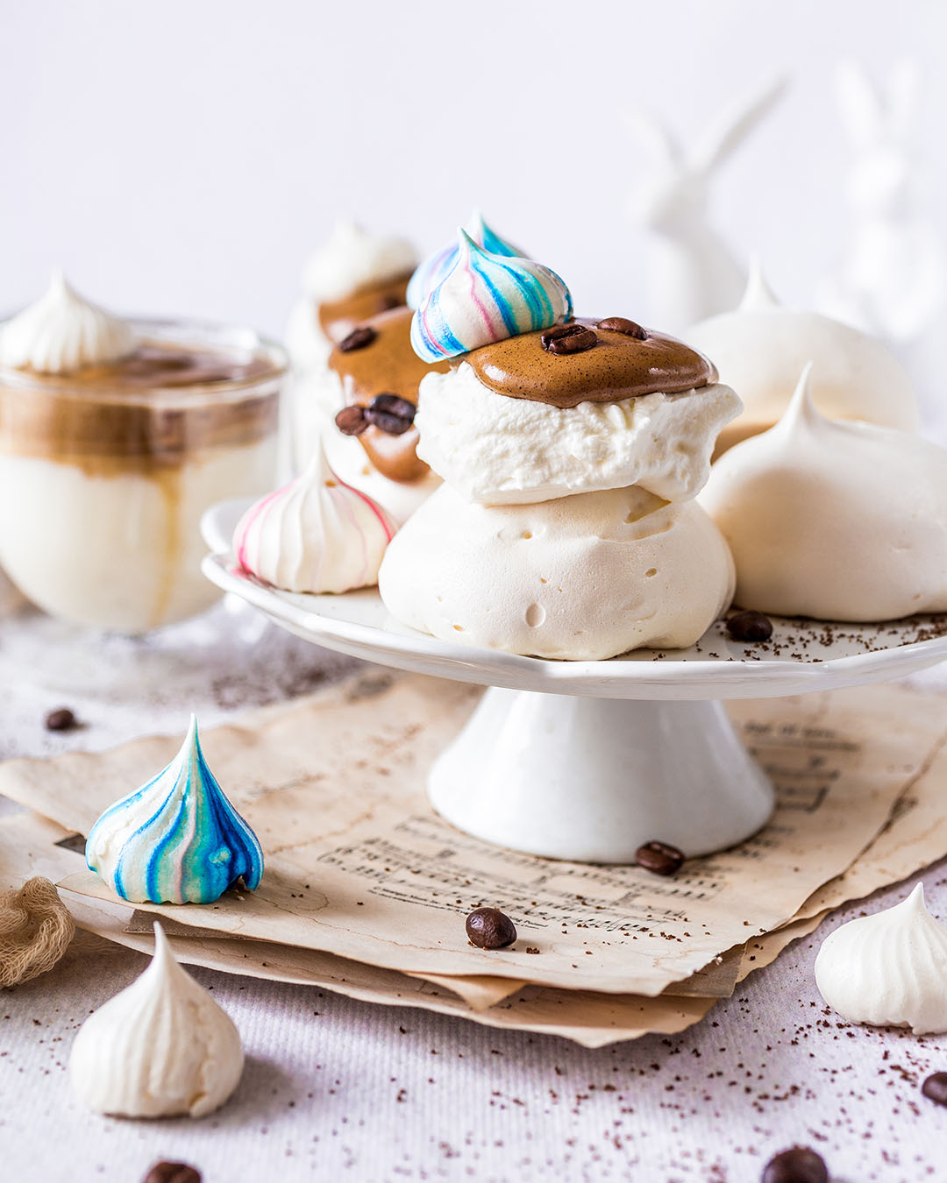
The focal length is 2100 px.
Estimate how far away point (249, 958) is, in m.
0.467
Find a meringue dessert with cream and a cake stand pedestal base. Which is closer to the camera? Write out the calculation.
Meringue dessert with cream: at (557, 476), depth ≈ 46.0 cm
Cake stand pedestal base: at (601, 776), depth ≈ 52.7 cm
Comparison: 46.0 < 52.7
Closer to the camera: meringue dessert with cream
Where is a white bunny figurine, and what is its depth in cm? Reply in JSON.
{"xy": [684, 213], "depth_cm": 75.4}
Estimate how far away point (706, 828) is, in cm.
52.9
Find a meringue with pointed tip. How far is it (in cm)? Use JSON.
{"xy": [780, 361], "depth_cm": 52.7}
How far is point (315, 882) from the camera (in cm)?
50.0
